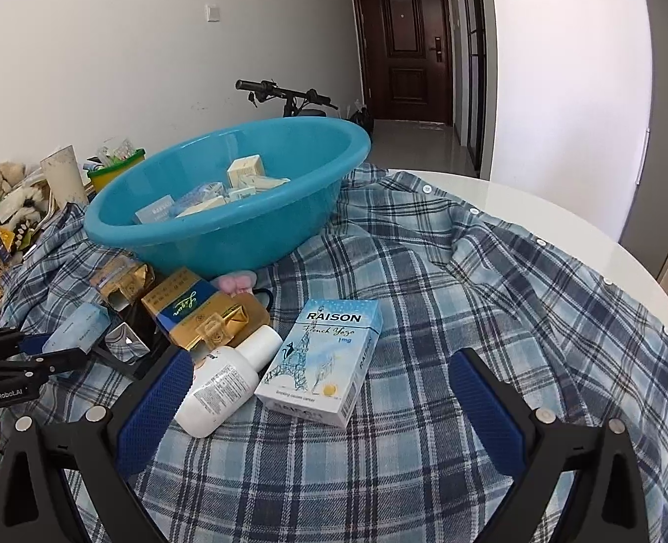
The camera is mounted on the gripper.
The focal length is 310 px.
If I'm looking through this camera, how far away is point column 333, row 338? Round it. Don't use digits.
nineteen centimetres
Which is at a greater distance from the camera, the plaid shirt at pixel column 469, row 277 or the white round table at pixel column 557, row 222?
the white round table
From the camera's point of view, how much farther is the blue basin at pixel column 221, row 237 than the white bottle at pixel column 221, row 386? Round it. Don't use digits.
six centimetres
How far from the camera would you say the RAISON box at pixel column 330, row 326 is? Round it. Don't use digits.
twenty centimetres
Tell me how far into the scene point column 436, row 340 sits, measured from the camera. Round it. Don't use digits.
twenty-one centimetres
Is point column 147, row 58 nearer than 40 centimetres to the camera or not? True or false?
false
